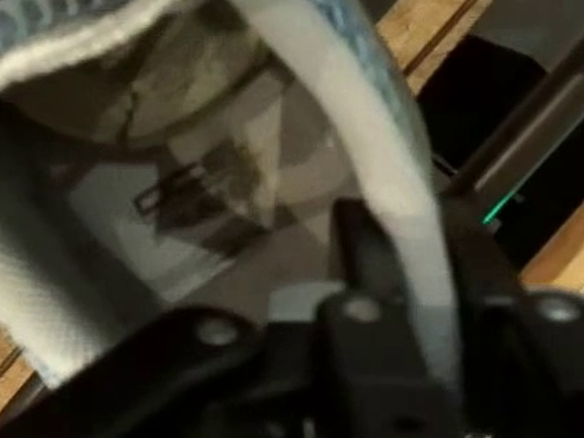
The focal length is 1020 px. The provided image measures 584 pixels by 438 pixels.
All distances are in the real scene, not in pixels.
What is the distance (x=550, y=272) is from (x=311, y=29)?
491 mm

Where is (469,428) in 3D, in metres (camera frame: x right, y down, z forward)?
(0.024, 0.029, 0.145)

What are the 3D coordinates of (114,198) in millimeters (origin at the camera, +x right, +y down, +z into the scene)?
(-32, -4, 178)

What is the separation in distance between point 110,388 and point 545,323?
2.13 inches

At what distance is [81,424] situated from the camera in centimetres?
10.3

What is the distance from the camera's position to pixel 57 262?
163 millimetres

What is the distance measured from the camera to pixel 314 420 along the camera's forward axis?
12.2 centimetres

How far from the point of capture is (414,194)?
152 millimetres

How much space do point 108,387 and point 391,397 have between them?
0.030m

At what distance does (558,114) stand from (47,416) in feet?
0.680

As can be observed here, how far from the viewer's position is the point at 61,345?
0.521 feet

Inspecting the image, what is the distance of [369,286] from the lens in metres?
0.138

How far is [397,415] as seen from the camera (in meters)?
0.101

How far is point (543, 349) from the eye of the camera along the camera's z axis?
0.122 metres

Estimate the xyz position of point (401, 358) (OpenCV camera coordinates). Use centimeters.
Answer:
(1.2, 1.6, 11.6)

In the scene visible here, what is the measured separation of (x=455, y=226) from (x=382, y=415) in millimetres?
62

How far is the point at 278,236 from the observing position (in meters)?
0.183
